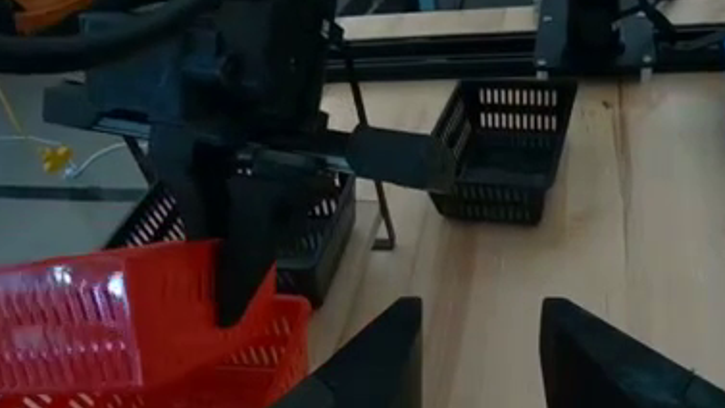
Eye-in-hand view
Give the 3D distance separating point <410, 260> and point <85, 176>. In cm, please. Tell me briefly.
distance from point <410, 260> to point <85, 176> is roughly 229.0 centimetres
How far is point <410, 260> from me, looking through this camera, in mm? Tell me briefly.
In camera coordinates, point <410, 260> has a depth of 503 millimetres.
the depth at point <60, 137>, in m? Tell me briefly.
From the lens, point <60, 137> is about 2.811 metres away.
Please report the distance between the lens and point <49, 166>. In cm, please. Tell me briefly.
From where the picture was taken, point <49, 166> is about 262.7 centimetres away.
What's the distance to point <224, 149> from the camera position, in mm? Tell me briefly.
The camera sees point <224, 149> at a depth of 266 millimetres.
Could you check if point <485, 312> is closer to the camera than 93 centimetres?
Yes
